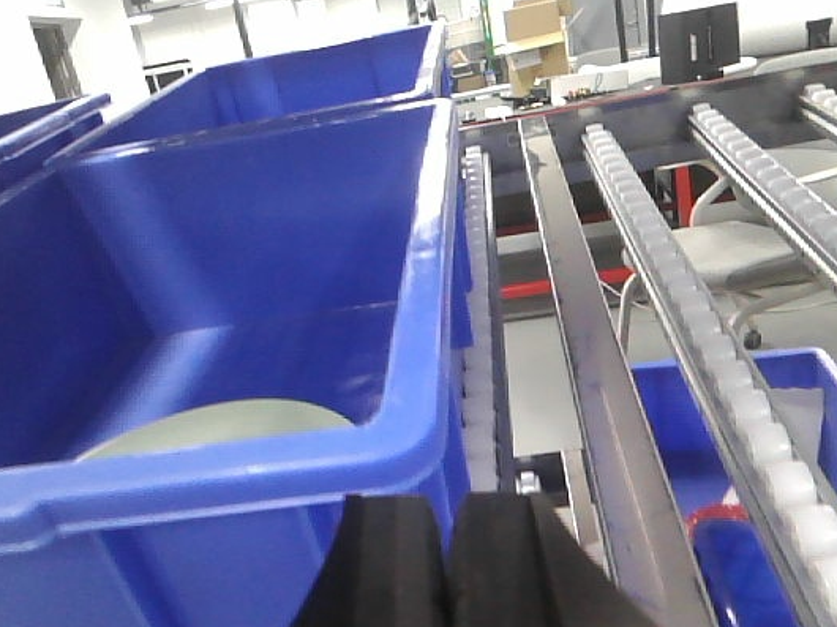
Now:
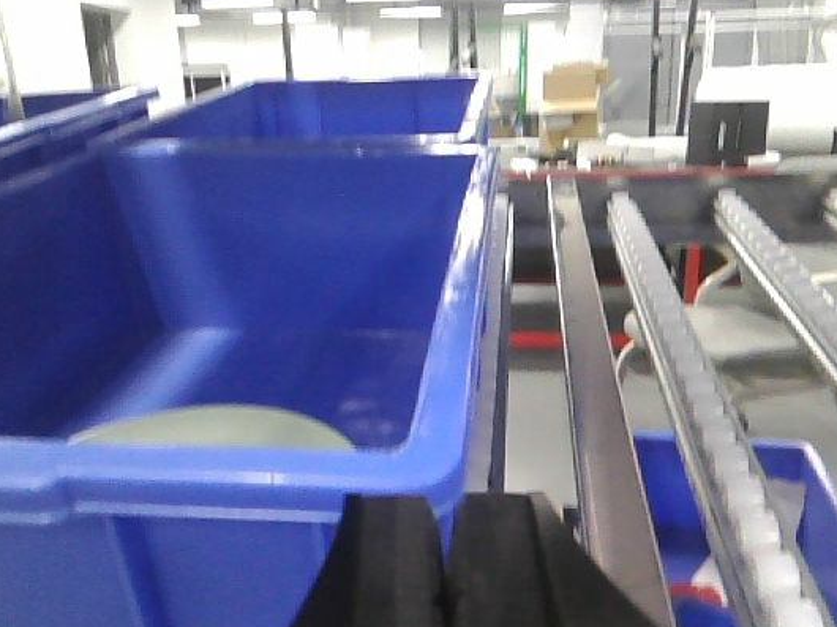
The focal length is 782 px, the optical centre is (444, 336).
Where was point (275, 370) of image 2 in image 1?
[269, 358]
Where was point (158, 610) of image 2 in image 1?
[167, 616]
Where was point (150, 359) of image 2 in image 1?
[145, 366]
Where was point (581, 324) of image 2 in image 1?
[567, 264]
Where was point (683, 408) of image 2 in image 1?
[680, 332]
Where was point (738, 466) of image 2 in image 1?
[741, 381]
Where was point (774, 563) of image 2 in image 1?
[787, 472]
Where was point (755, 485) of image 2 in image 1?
[760, 398]
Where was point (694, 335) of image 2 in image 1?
[684, 257]
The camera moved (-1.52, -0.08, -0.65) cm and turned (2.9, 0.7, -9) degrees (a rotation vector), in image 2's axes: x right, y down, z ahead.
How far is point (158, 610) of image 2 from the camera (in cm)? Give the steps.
Match in image 1: (167, 616)
Lens distortion: small
With the camera's turn undone = (167, 616) rotated by (-2.9, -0.7, 9) degrees = (106, 614)
Parallax in x = 106 - 158 = -52 px
Pixels from centre = 106 - 444 = -338 px
Depth = (focal length · move right - pixels from centre · move ahead) / parallax = (782 · (-1.52) - (-338) · (-0.65)) / (-52) = (-1188.64 - 219.7) / (-52) = -1408.34 / (-52) = 27.1 cm
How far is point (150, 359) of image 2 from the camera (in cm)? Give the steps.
Match in image 1: (145, 366)
Lens distortion: small
With the camera's turn undone = (145, 366) rotated by (-2.9, -0.7, 9) degrees = (129, 358)
Parallax in x = 129 - 150 = -21 px
Pixels from centre = 129 - 444 = -315 px
Depth = (focal length · move right - pixels from centre · move ahead) / parallax = (782 · (-1.52) - (-315) · (-0.65)) / (-21) = (-1188.64 - 204.75) / (-21) = -1393.39 / (-21) = 66.4 cm
